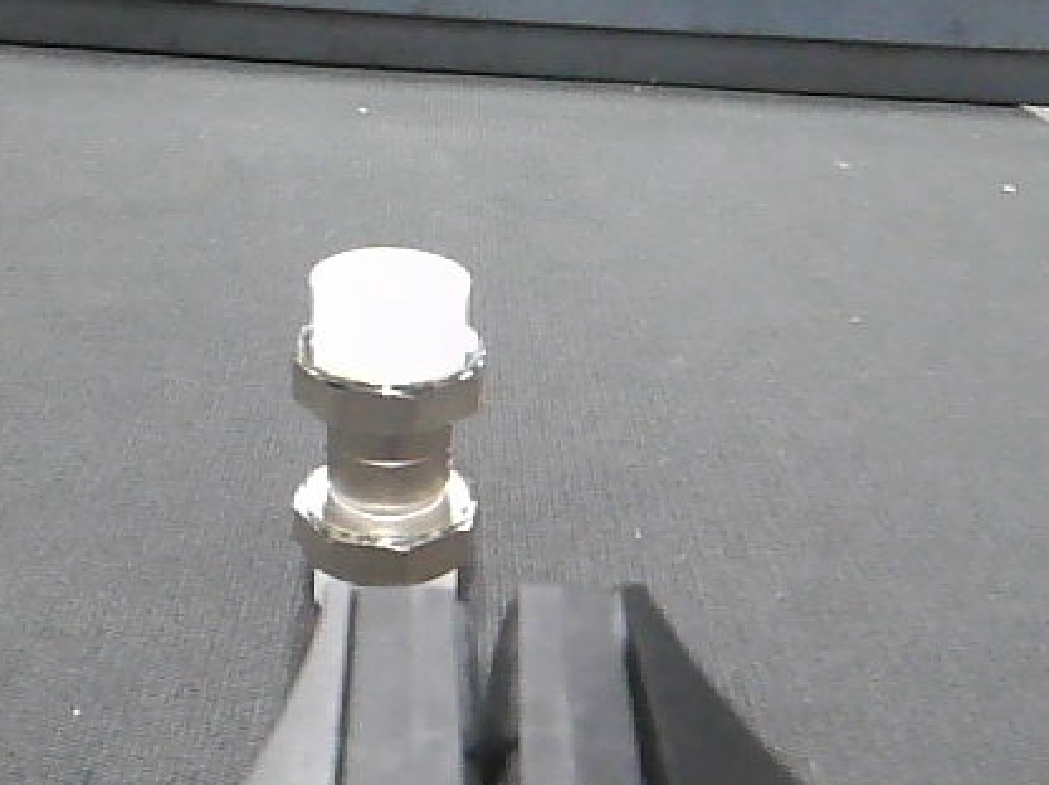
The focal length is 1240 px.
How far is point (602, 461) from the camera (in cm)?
42.3
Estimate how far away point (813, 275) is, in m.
0.59
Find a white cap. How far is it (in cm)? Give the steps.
Position in the image: (388, 303)
Edges: (313, 315), (466, 315)
Size in pixels = 466 - 313 = 153 px
Actual size ≈ 3.6 cm
Distance = focal length × actual size / size in pixels = 1240 × 3.6 / 153 = 29.2 cm
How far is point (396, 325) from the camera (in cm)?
28.8
